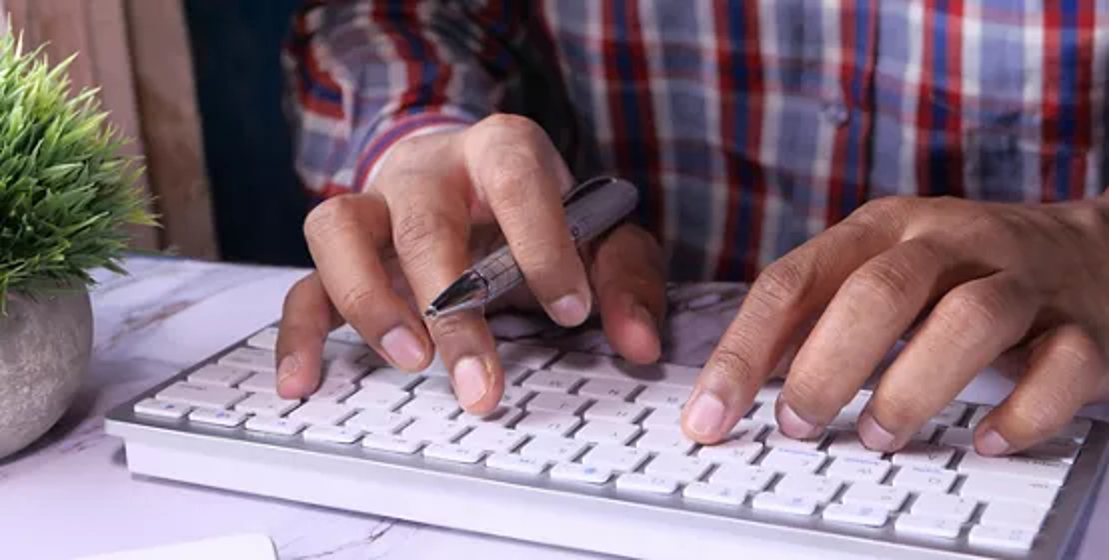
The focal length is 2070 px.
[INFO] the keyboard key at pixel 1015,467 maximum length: 0.038 m.
